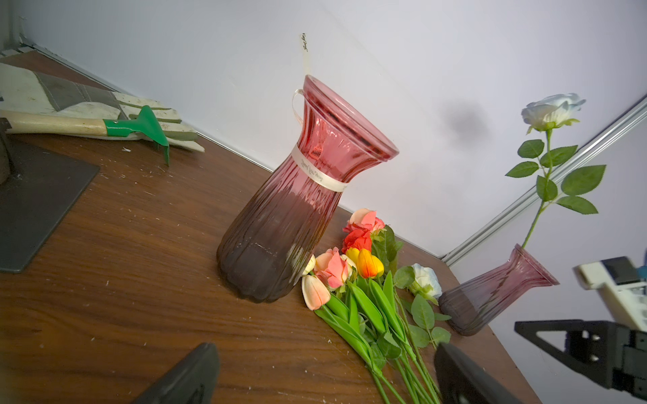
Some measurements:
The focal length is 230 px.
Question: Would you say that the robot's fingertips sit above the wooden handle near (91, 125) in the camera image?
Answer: no

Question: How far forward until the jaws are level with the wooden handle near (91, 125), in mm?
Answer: 226

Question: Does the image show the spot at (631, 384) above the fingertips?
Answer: no

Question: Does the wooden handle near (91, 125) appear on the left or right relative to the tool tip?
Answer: left

